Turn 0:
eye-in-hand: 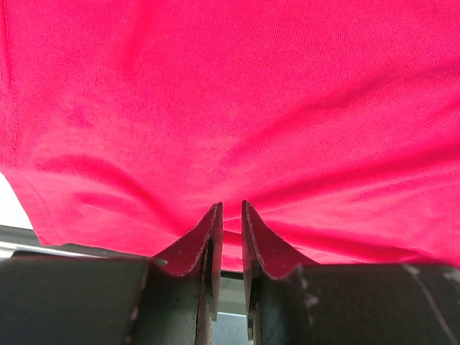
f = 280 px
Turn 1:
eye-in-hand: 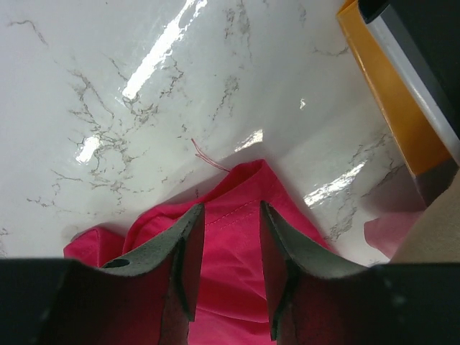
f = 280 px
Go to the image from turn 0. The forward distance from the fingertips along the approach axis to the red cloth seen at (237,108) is 2.4 inches.
